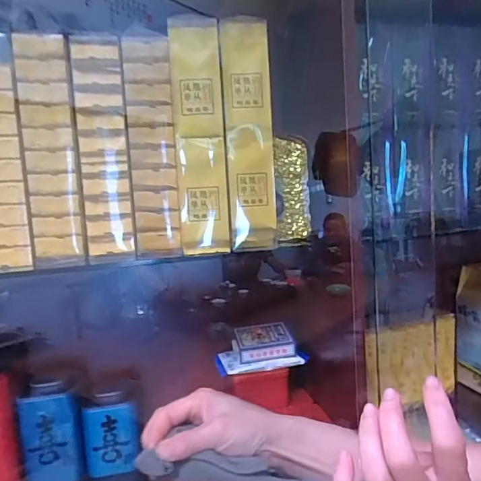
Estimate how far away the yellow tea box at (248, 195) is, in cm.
51.4
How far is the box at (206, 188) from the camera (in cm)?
51.6
